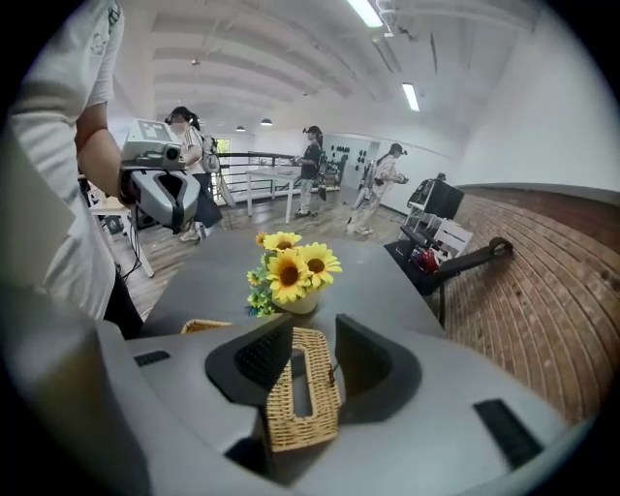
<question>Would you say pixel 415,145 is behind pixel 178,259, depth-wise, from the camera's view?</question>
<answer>yes</answer>
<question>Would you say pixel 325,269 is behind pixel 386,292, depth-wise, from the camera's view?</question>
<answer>no</answer>
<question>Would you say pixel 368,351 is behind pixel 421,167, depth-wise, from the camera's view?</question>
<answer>no</answer>
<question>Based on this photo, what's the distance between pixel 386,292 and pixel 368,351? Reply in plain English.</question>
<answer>The vector from pixel 386,292 to pixel 368,351 has a length of 16.6 inches.</answer>
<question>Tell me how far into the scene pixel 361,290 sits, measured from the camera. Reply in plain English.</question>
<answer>In camera coordinates, pixel 361,290 has a depth of 16.8 inches.</answer>
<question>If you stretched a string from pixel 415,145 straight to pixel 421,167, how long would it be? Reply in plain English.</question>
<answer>Between pixel 415,145 and pixel 421,167, the distance is 25.5 inches.</answer>
